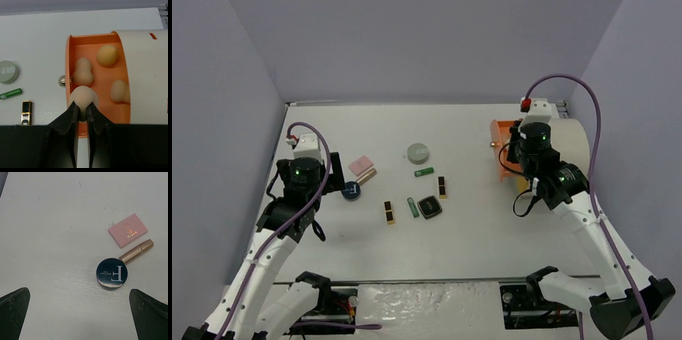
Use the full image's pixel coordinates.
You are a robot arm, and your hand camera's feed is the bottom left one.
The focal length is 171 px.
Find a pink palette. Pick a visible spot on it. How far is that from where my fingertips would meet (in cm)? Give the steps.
Where the fingertips would meet: pixel (79, 291), depth ≈ 14.9 cm
Pink palette: pixel (128, 230), depth ≈ 37.9 cm
Ahead = object depth - fingertip depth = 37.9 - 14.9 = 23.0 cm
Right of the fingertips ≈ 10.0 cm
Down from the fingertips ≈ -11.0 cm
Distance = √(ahead² + right² + down²) = √(23.0² + 10.0² + (-11.0)²) = 27.4 cm
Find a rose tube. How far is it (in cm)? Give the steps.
Position in the image: (136, 250)
Edges: (121, 260), (152, 241)
Apparent size = √((152 - 121)² + (260 - 241)²) = 36 px
True size ≈ 7.8 cm
Distance = focal length × true size / apparent size = 171 × 7.8 / 36 = 37.0 cm
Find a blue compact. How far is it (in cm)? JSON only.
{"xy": [111, 273], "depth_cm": 34.2}
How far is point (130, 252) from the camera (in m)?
0.359
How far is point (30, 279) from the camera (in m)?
0.374
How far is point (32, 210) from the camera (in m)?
0.410
